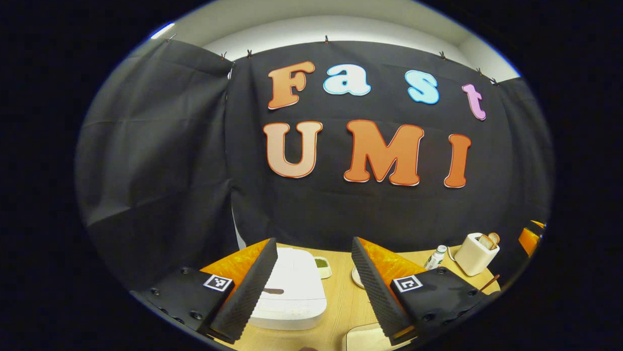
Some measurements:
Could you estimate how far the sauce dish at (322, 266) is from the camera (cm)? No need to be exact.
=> around 59 centimetres
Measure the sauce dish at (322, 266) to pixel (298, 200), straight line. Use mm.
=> around 403 millimetres
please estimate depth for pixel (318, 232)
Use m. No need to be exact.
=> around 0.82 metres
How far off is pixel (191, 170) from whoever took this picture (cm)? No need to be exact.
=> around 67 centimetres
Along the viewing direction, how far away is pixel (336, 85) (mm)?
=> around 680 millimetres
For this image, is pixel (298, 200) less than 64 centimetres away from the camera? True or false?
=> false
